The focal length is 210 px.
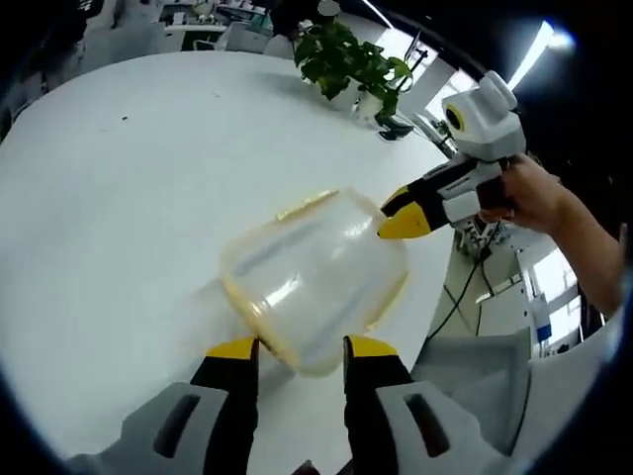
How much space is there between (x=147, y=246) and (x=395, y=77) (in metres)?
0.757

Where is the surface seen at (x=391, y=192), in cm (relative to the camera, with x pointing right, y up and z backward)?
(17.4, 10.4, -42.8)

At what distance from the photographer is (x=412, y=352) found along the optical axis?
237mm

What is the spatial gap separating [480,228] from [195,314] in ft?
10.237

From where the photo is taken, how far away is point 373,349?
3.42 inches

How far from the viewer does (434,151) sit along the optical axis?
3.539 feet

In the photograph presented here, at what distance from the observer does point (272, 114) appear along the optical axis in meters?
0.387

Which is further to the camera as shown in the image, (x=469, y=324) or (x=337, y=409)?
(x=469, y=324)

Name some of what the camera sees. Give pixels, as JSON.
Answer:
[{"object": "grey chair", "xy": [485, 366]}, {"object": "clear plastic container", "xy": [307, 272]}, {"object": "white table", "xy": [119, 198]}, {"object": "leafy potted plant", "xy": [346, 59]}]

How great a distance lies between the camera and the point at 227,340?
6.22 inches

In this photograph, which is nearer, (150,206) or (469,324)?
(150,206)

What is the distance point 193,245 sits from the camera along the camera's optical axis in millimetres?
186

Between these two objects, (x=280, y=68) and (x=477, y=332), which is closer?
(x=280, y=68)

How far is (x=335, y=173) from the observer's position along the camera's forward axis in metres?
0.363

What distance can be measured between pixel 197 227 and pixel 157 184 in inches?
3.28

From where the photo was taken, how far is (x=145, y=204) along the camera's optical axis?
17.7 centimetres

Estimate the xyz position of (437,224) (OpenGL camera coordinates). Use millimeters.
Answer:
(111, 14, -161)

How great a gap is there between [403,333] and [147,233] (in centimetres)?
33.3
